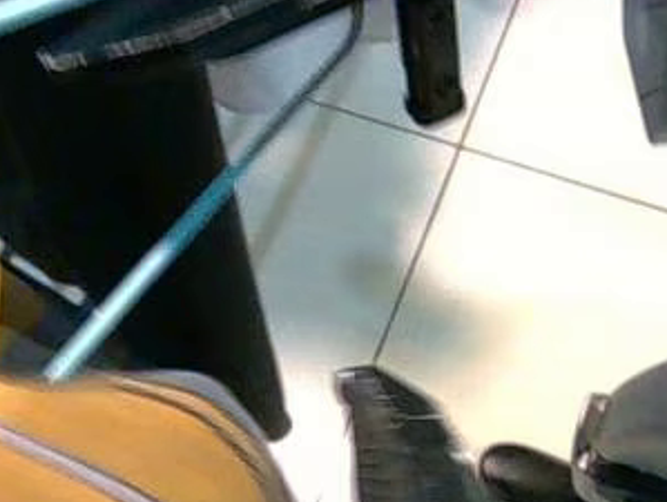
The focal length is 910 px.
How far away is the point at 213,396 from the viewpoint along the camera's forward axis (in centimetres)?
10.9

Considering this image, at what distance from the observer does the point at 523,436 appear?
0.836m

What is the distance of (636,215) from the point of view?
0.922 meters

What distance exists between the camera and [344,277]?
892 mm

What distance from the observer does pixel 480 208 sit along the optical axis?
91.9cm
